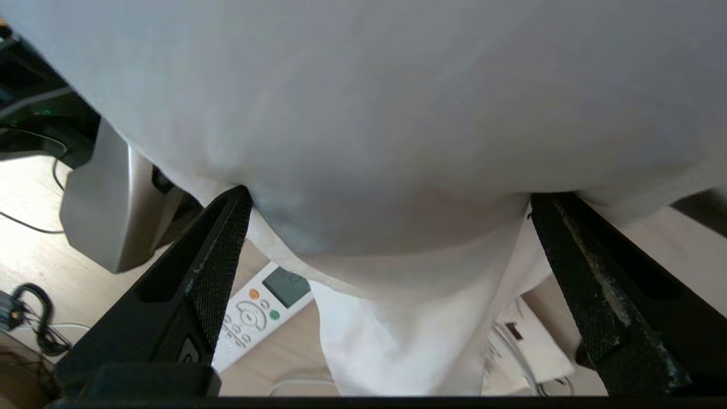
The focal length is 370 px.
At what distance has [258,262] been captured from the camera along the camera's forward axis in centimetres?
33.7

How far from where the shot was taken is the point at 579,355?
0.984 ft
